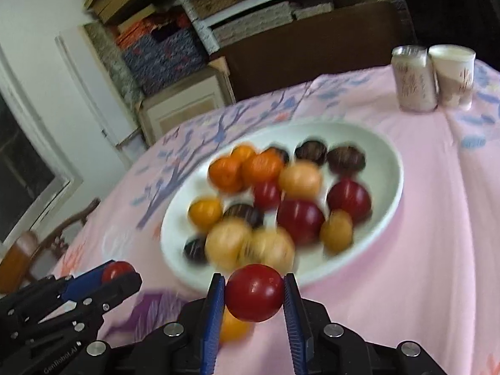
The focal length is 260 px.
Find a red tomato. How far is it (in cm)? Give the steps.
Pixel: (253, 290)
Edge pixels: (252, 321), (256, 263)
Size in pixels = √((256 - 252)² + (321 - 263)²) = 58 px
Physical size ≈ 2.7 cm
Depth = focal length × physical size / size in pixels = 260 × 2.7 / 58 = 12.1 cm
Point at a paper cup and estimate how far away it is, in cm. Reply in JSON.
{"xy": [453, 62], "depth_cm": 21.3}
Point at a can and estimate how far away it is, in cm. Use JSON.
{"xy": [413, 68], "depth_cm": 25.4}
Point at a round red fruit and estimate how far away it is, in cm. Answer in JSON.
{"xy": [347, 195], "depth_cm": 19.0}
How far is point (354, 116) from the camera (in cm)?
34.9
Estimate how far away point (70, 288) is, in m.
0.160
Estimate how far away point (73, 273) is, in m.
0.347
